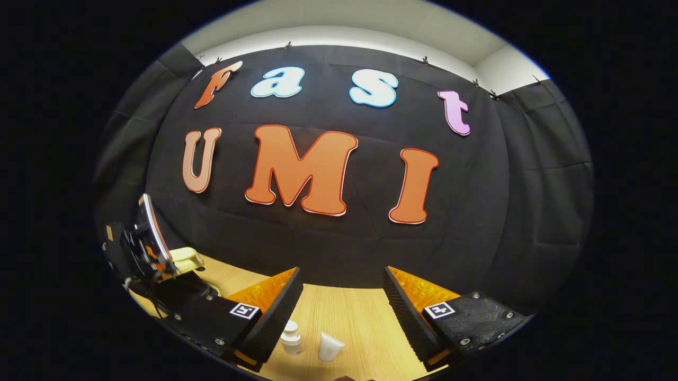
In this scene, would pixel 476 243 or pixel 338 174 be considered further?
pixel 476 243

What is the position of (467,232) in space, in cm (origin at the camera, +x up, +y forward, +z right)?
(-19.5, 60.5, 58.9)

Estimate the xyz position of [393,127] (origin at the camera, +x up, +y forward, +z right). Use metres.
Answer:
(0.279, 0.557, 0.198)

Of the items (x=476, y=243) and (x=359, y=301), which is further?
(x=476, y=243)

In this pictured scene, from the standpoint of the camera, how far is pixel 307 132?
1.761ft

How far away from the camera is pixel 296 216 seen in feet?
1.818

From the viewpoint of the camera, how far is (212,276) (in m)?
0.471

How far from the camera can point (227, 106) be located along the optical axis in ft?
1.694

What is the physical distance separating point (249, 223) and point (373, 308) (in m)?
0.578

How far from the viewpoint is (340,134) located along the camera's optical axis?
0.541 m

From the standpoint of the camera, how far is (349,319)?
1.354 feet

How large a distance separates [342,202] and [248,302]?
0.488 m

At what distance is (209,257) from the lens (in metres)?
0.603

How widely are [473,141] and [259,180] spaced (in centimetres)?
94.9

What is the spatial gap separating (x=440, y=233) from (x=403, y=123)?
20.37 inches

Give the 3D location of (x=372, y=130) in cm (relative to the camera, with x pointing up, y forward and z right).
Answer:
(25.7, 55.1, 11.3)

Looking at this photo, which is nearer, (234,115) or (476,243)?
(234,115)

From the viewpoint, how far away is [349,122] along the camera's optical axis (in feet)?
1.787

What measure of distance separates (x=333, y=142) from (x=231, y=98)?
53.8 cm

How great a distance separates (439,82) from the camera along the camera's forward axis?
55.9cm

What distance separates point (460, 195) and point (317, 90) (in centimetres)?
76.1
